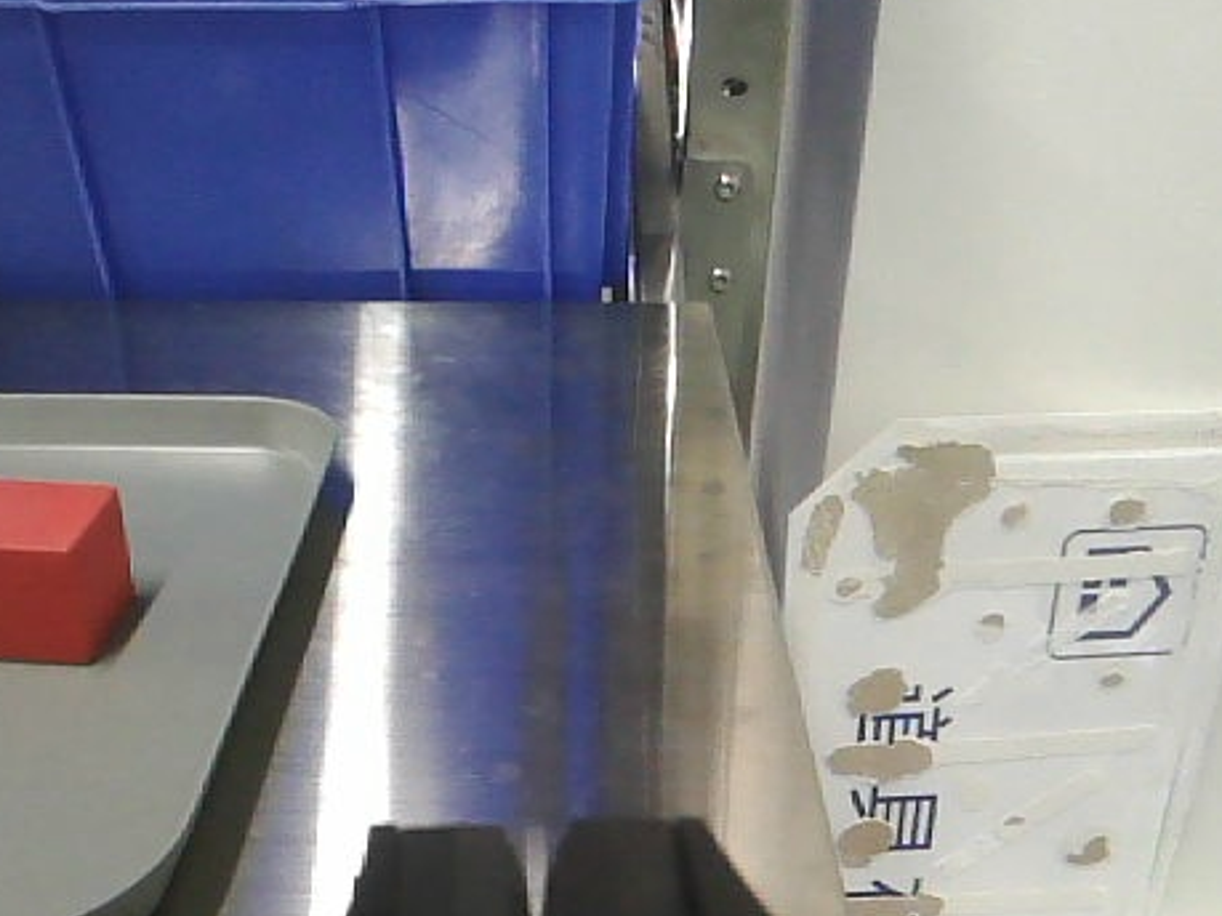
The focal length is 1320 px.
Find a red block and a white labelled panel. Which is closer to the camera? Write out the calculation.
Red block: at (33, 571), depth ≈ 31.7 cm
White labelled panel: at (1015, 760), depth ≈ 92.3 cm
Compare the depths: 31.7 < 92.3
Closer: red block
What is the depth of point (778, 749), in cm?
30.7
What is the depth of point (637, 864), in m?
0.10
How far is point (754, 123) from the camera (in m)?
0.65
